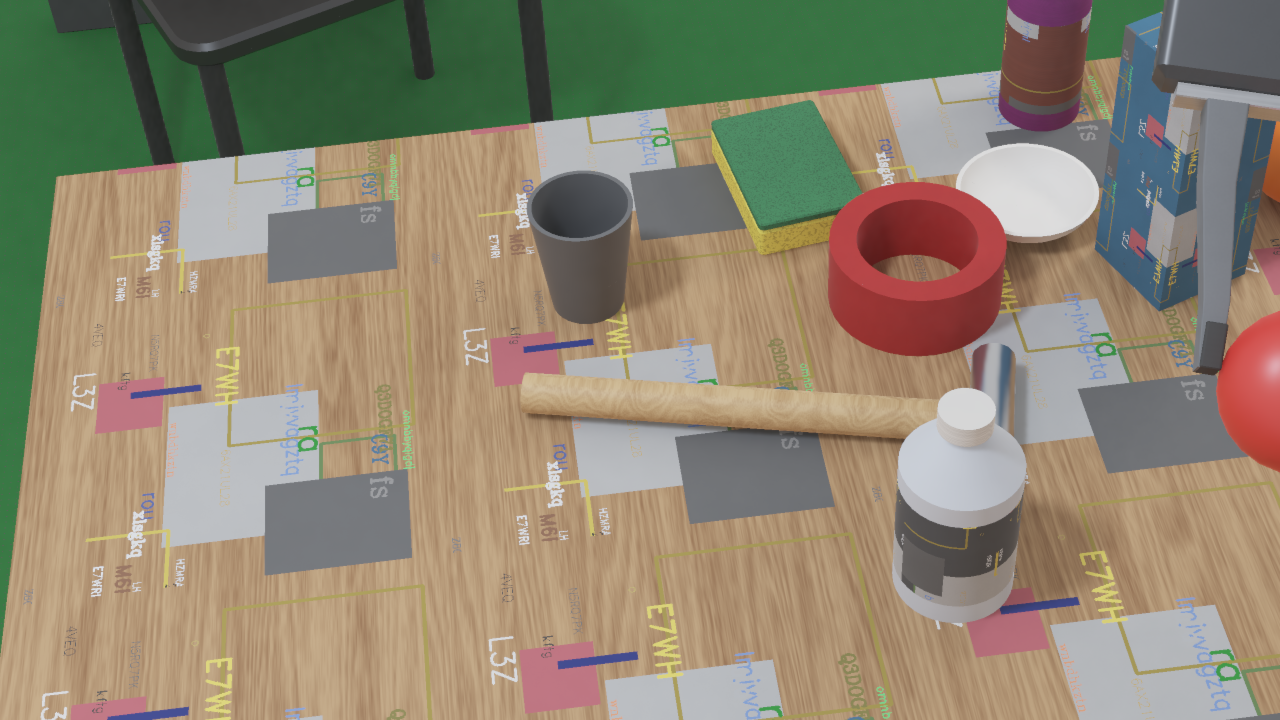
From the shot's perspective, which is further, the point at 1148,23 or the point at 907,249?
the point at 907,249

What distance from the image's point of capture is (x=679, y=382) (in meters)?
1.333

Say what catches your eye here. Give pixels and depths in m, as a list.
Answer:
- hammer (765,402): 1.284 m
- bottle (958,511): 1.125 m

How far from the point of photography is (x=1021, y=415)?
1299 millimetres

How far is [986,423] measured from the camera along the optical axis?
1110mm

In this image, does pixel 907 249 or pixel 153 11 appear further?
pixel 153 11

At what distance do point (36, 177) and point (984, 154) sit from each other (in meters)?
1.752

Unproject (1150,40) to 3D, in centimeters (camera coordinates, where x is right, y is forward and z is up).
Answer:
(29.9, 125.7, 18.7)

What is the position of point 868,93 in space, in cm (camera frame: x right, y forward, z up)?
(16.2, 152.2, 18.9)

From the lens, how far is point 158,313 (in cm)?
140.0

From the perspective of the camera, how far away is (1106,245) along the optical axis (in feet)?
4.533

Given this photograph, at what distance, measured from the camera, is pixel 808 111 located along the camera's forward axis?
1467 mm

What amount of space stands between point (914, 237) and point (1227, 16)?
55.6cm

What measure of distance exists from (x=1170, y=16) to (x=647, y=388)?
51.7cm

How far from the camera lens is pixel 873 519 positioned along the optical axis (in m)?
1.248

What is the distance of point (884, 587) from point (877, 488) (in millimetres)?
74

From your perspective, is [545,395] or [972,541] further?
[545,395]

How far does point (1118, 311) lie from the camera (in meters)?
1.357
